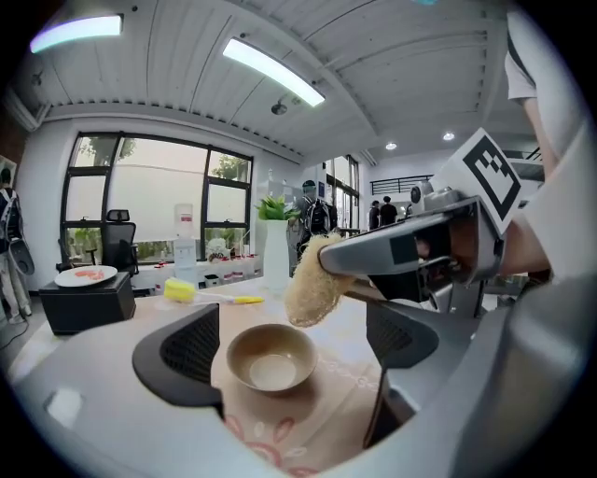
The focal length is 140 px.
> What depth does the camera see the bowl at <273, 357> at?
Depth: 0.18 m.
> How much distance separates the camera from the scrubber at <311, 279>?
I'd estimate 0.13 m.
> From this vantage point, how far off is point <387, 239>?
I'd say 0.09 m.
> Point <306, 119> vs point <312, 152>: is the first one farther from the camera?
No.
